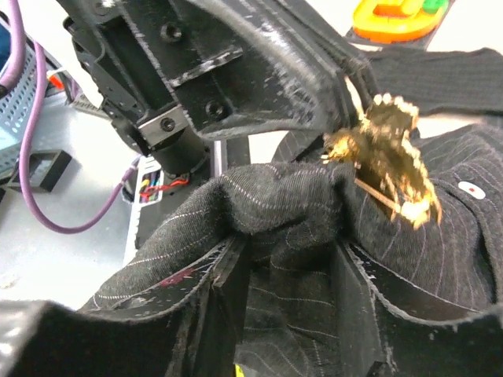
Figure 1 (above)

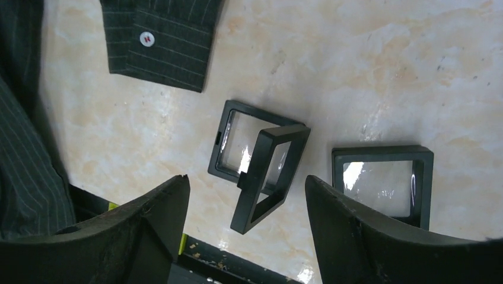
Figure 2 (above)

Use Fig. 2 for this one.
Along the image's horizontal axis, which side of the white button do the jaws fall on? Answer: right
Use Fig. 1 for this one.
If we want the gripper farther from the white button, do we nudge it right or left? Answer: left
